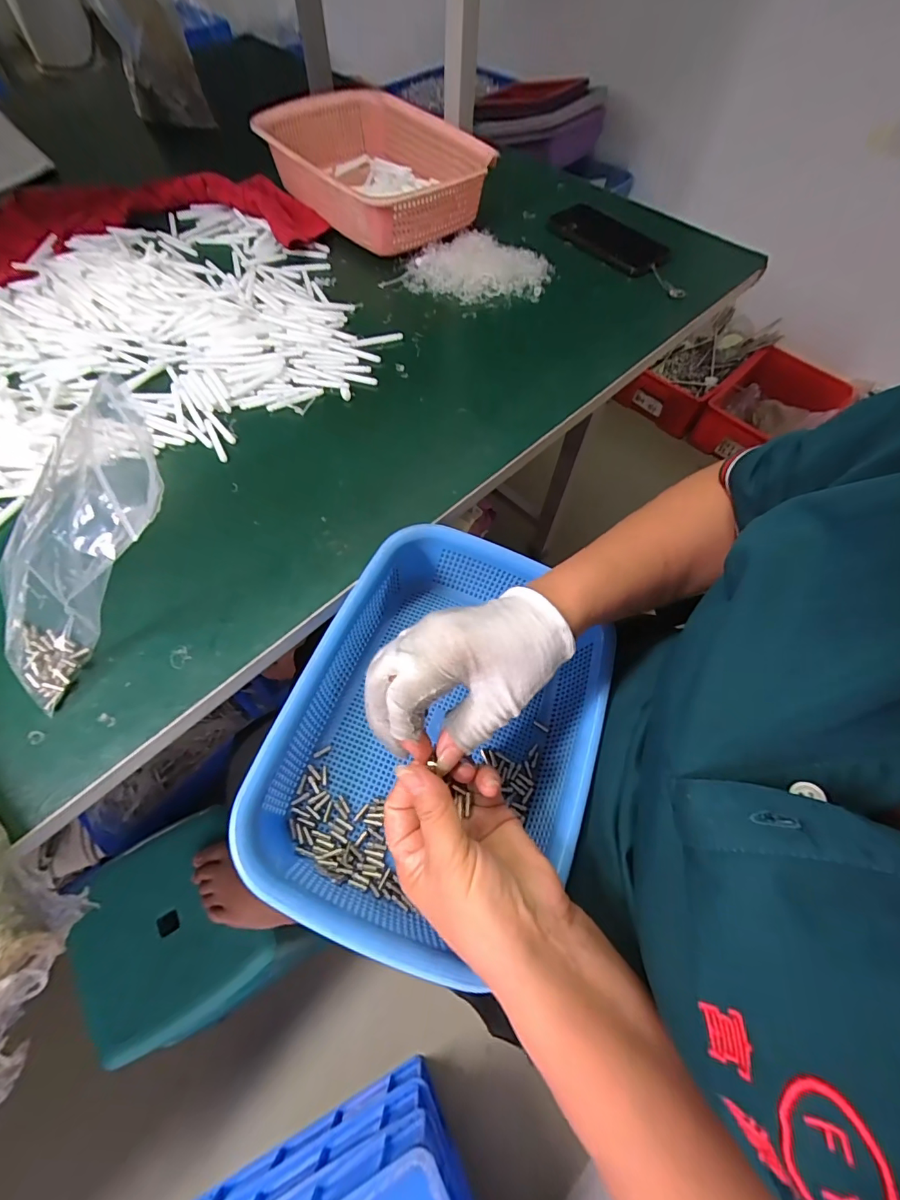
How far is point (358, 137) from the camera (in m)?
0.577
